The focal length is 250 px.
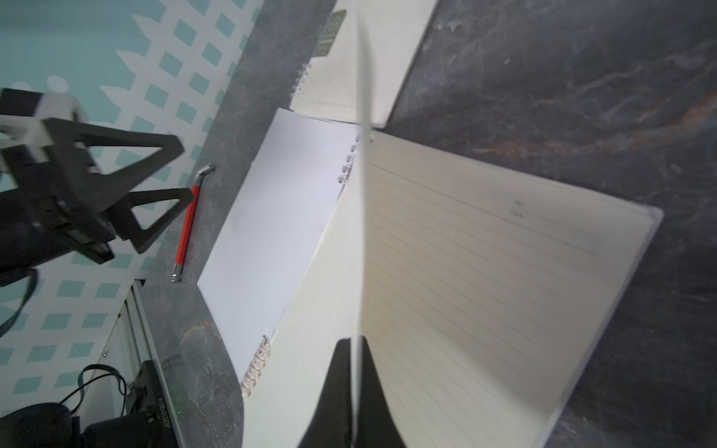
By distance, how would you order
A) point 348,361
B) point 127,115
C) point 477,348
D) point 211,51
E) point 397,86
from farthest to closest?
point 211,51 > point 127,115 > point 397,86 > point 477,348 > point 348,361

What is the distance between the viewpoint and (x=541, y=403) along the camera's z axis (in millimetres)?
125

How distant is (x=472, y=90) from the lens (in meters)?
0.192

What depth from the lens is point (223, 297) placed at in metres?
0.314

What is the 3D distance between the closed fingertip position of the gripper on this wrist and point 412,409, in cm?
9.5

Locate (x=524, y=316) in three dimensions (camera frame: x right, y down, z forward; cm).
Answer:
(9.5, 5.1, 13.8)

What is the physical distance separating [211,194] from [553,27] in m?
0.447

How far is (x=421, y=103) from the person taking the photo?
21.6 centimetres

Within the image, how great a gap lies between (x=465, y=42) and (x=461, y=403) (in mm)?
244

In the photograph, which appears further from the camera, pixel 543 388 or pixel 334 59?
pixel 334 59

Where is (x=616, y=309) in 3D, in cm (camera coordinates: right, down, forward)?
(12.6, 4.1, 11.9)

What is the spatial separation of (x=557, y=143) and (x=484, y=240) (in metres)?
0.068

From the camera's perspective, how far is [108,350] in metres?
0.491

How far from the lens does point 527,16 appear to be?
0.598 ft

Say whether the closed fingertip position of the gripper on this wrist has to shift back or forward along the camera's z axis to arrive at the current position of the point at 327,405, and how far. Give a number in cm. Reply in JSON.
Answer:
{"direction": "back", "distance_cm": 3.1}

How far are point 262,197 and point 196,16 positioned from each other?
0.404 m

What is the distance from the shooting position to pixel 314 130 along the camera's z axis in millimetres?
292

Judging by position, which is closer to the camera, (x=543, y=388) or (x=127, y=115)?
(x=543, y=388)

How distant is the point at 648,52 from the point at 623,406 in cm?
16.9

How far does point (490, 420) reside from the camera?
0.442ft

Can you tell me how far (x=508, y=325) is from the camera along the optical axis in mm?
141

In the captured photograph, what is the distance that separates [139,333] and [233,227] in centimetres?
29.1

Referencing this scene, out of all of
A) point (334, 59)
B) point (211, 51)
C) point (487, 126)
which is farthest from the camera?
point (211, 51)

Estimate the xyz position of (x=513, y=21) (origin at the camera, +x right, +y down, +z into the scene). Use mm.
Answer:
(121, -137, 188)

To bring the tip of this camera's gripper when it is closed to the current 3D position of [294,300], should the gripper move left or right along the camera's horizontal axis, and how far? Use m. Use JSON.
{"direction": "left", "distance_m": 0.057}

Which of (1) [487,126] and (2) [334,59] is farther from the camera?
(2) [334,59]

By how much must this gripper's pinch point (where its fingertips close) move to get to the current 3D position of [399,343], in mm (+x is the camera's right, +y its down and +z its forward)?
(31, 30, 78)
